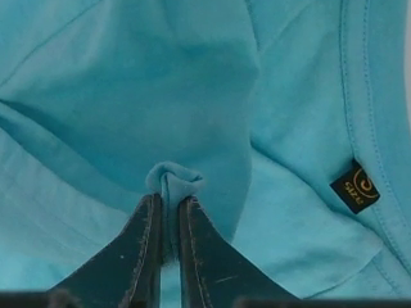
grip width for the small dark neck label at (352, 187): 0.017m
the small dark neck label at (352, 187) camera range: 0.201m
